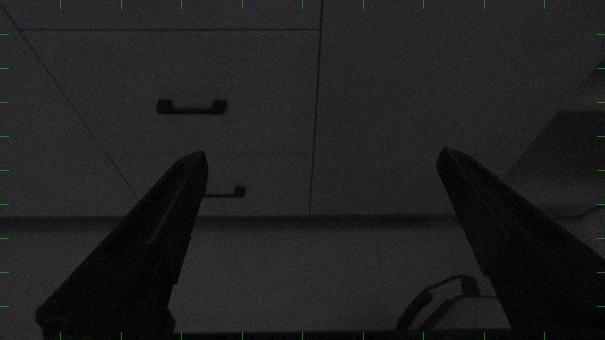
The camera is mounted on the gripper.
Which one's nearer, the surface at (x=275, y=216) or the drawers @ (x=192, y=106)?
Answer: drawers @ (x=192, y=106)
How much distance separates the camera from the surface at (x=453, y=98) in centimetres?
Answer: 45.6
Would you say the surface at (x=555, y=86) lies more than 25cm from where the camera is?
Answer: Yes
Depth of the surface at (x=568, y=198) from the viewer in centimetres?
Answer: 73.3
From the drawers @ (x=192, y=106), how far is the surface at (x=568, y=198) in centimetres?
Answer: 87.0
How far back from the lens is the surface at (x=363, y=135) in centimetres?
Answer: 51.1
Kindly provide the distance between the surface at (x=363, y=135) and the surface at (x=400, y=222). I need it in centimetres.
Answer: 39.3
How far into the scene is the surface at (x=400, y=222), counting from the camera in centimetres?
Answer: 81.3
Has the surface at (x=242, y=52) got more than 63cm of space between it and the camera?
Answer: No
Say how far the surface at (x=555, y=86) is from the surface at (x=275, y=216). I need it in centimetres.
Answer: 61.1
